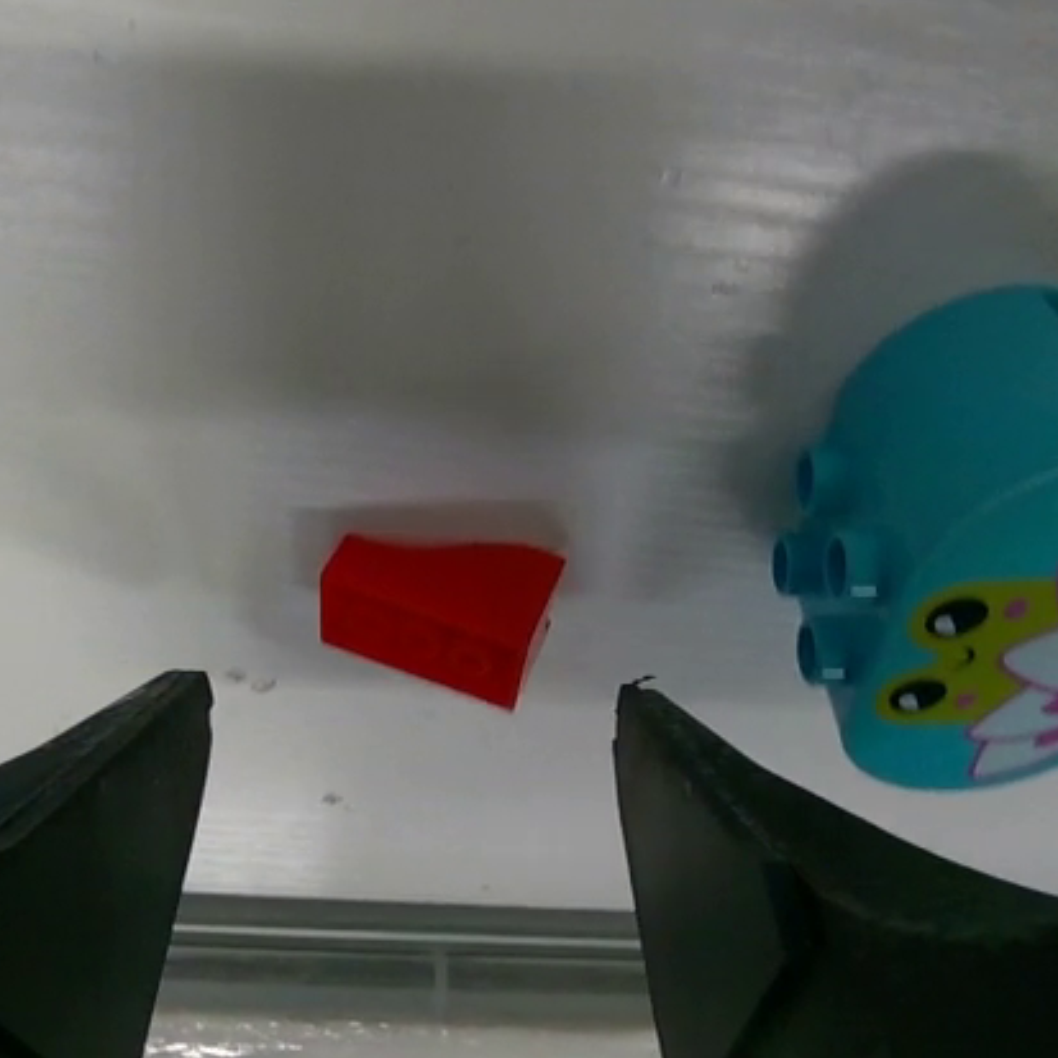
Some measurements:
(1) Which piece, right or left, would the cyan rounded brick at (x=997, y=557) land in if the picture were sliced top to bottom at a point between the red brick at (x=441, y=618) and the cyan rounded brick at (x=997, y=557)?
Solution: Right.
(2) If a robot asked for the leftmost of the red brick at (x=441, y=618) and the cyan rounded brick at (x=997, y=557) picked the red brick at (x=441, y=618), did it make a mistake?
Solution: No.
